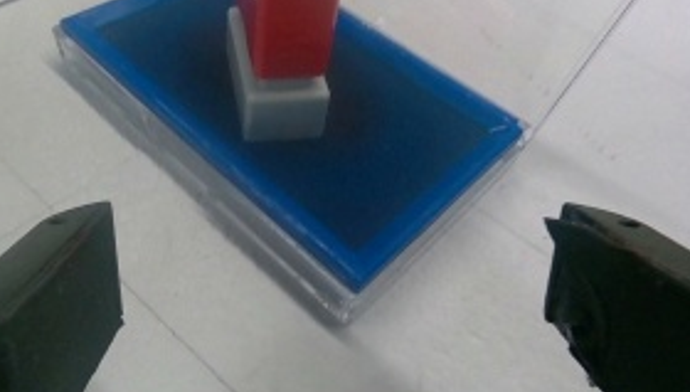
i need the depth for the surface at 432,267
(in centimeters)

15.8

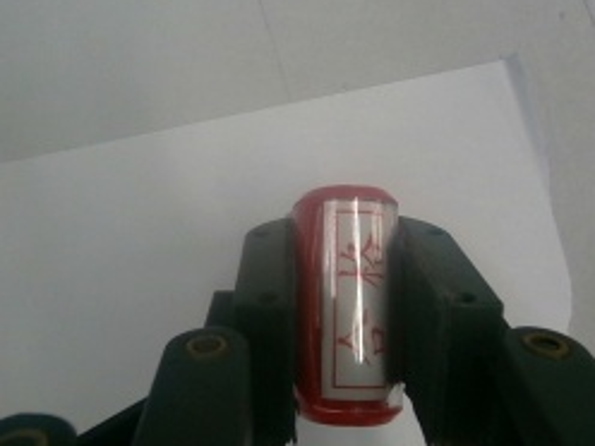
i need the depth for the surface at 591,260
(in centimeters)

13.7

